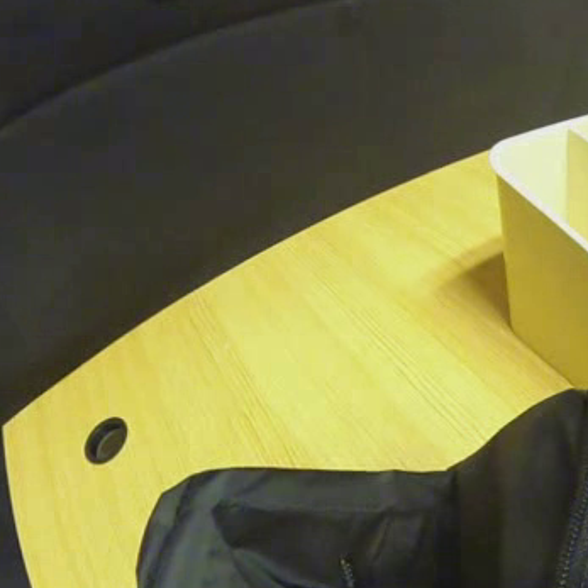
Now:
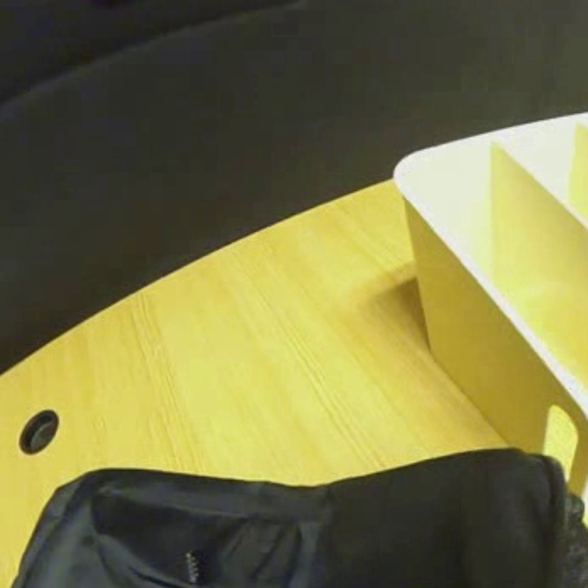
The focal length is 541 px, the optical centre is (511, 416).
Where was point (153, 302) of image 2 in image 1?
[212, 302]
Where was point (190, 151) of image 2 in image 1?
[247, 148]
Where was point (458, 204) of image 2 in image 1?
[542, 179]
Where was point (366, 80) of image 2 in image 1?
[414, 74]
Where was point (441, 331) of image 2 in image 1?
[522, 309]
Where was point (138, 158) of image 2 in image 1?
[194, 155]
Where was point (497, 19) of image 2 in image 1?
[532, 13]
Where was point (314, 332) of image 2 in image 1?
[392, 320]
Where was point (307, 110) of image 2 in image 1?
[359, 105]
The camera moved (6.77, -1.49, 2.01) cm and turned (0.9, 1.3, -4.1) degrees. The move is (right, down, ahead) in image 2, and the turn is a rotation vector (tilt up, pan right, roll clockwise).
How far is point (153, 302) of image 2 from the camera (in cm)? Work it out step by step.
Same point in image 1: (212, 302)
Lens distortion: too large to triangulate
Depth by eye ≈ 50.6 cm
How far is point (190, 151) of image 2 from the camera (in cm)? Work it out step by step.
Same point in image 1: (247, 148)
Lens distortion: too large to triangulate
Depth by eye ≈ 40.6 cm
